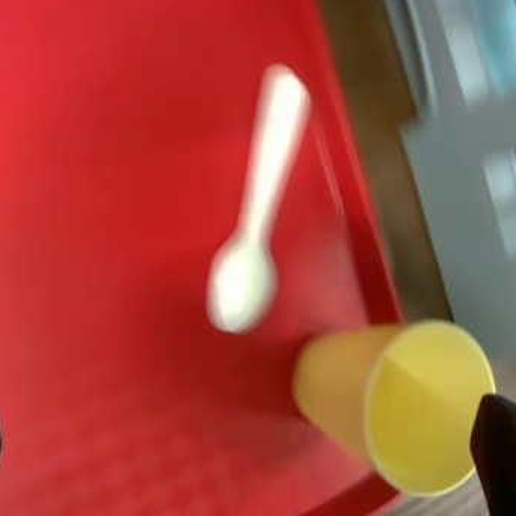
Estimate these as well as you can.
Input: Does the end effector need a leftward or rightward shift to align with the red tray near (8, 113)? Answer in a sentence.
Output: Relative to my fingers, the red tray near (8, 113) is on my left.
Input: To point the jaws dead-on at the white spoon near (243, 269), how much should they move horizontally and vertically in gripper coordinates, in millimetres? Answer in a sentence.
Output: To center the white spoon near (243, 269) on the tool axis, the gripper moves 3 mm right and 62 mm down.
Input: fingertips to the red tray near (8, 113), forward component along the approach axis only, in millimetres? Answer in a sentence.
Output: Along the gripper's pointing direction, the red tray near (8, 113) lies ahead of the fingertips by 177 mm.
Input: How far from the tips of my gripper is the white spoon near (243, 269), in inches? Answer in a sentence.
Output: From the end effector fingertips to the white spoon near (243, 269) it is 7.2 in.
